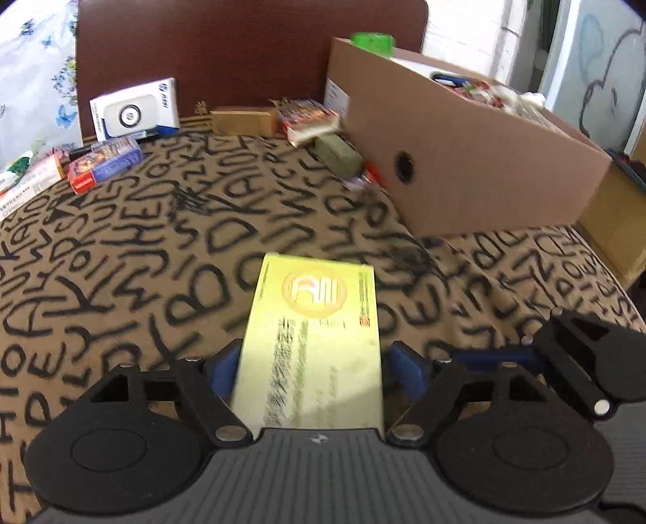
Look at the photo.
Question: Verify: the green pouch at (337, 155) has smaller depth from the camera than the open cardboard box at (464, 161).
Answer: No.

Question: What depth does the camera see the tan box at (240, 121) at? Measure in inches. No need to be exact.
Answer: 12 inches.

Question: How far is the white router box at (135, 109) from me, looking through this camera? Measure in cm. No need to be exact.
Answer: 29 centimeters.

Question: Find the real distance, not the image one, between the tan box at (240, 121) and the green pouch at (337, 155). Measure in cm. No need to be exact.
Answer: 13 centimeters.

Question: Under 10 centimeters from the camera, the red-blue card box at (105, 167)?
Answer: No.

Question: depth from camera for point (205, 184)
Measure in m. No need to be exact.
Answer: 0.25 meters.

